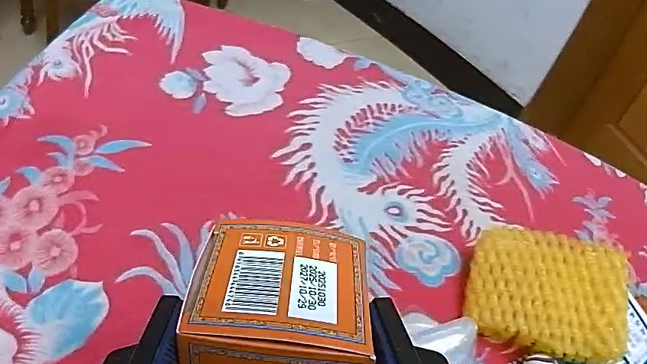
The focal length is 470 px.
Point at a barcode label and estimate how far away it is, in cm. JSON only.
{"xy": [254, 286], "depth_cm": 10.9}
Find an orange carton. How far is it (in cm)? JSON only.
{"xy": [276, 331], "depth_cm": 9.9}
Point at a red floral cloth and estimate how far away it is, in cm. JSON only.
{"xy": [29, 255], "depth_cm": 17.7}
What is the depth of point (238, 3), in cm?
158.0
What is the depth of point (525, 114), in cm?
130.8
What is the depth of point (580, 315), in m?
0.179
